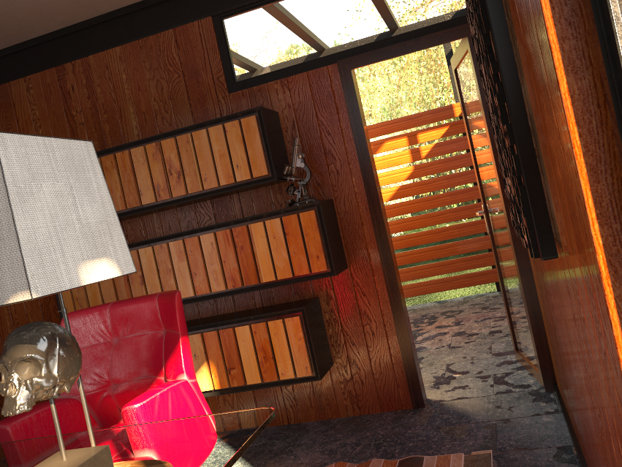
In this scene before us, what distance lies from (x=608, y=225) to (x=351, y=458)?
227cm

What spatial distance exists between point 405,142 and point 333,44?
3.24 meters

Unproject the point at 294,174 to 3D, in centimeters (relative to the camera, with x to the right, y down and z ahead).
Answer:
(-9, -31, 341)

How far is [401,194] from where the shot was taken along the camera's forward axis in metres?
6.69

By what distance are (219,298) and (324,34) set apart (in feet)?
5.27

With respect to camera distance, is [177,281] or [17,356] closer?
[17,356]

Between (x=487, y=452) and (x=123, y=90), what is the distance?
279 centimetres

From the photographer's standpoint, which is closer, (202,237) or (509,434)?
(509,434)

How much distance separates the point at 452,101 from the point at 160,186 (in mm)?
8728

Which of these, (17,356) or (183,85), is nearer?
(17,356)

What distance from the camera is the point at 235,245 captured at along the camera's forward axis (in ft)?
11.1

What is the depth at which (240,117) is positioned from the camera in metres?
3.36

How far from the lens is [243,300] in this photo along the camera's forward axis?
3.74 meters

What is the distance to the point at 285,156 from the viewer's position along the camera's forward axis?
3.56 metres

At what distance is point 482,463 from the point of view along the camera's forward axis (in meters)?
2.67

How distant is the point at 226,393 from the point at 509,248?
1.72 m

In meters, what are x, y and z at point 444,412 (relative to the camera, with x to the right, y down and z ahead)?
(0.69, 0.92, 3.37)

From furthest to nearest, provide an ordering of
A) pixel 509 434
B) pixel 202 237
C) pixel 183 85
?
pixel 183 85
pixel 202 237
pixel 509 434

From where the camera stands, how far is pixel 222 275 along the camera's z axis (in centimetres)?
342

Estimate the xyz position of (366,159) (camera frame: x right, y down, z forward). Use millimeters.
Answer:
(298, -398, 3490)

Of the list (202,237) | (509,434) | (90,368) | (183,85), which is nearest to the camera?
(90,368)

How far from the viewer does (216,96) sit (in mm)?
3688

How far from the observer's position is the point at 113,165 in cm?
354
